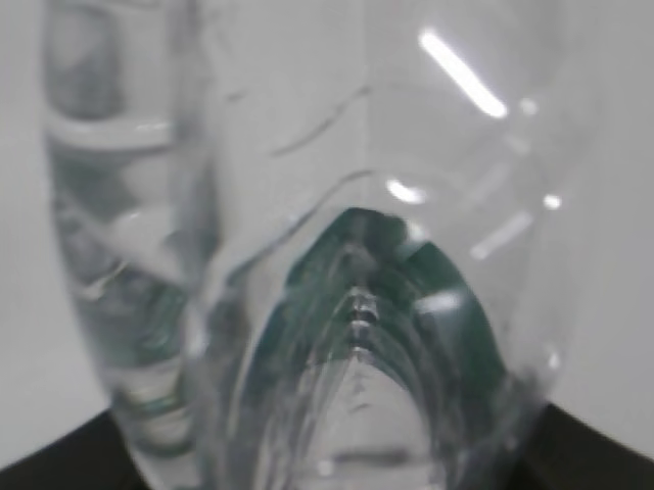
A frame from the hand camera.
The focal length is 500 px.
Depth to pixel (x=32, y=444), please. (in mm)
Roughly 290 millimeters.

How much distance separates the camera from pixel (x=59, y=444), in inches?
Around 2.7 inches.

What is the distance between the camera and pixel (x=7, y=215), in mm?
Somewhere near 255 millimeters.

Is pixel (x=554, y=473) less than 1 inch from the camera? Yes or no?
No

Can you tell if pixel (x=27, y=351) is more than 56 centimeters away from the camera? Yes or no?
No

